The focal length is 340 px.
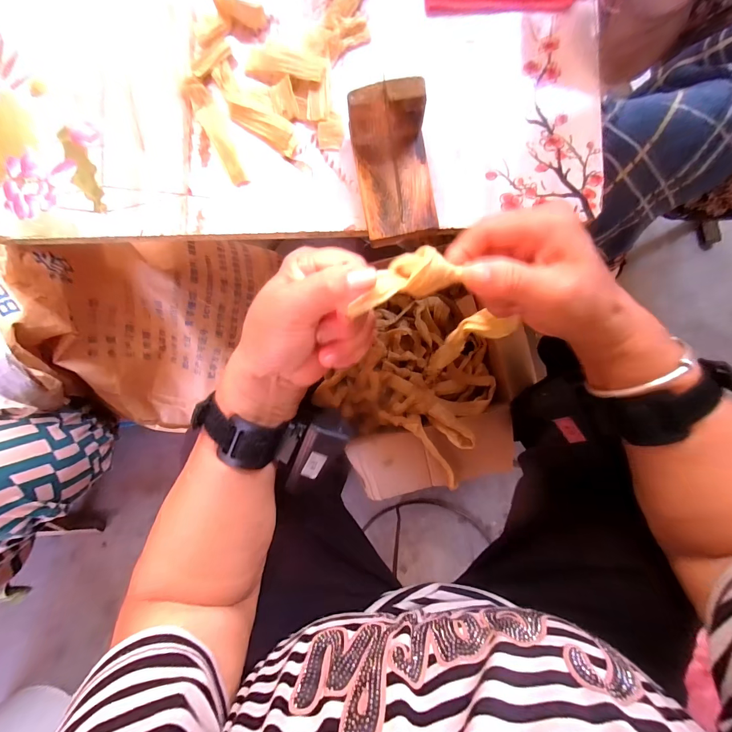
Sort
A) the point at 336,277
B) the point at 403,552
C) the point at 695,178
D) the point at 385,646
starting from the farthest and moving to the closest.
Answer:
the point at 403,552, the point at 695,178, the point at 385,646, the point at 336,277

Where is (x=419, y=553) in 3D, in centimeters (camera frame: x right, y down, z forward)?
(11.5, 40.2, 73.4)

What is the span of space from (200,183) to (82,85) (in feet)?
0.511

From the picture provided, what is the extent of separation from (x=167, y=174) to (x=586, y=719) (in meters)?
0.489

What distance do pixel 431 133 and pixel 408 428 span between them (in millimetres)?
414

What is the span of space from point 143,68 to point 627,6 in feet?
1.960

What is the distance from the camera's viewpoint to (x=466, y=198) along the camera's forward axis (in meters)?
0.313

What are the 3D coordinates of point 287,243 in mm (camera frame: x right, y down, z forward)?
(-169, -262, 735)

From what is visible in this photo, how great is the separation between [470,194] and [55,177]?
0.395 m

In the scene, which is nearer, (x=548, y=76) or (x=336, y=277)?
(x=336, y=277)

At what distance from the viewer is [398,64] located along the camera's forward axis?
1.077 ft

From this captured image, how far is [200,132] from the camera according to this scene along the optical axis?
1.069 ft

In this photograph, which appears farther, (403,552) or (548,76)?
(403,552)

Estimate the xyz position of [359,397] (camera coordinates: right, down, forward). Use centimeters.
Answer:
(-1.2, 5.6, 61.9)

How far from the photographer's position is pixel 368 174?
0.987ft

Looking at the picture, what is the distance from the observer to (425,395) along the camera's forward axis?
1.962ft

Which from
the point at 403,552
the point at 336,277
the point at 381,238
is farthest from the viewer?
the point at 403,552

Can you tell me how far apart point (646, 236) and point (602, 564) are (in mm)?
769

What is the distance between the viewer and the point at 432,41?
32.6 cm

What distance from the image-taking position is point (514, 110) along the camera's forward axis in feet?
1.043

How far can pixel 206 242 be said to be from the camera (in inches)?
21.78

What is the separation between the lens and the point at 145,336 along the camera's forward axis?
51.7cm

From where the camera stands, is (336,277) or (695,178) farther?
(695,178)
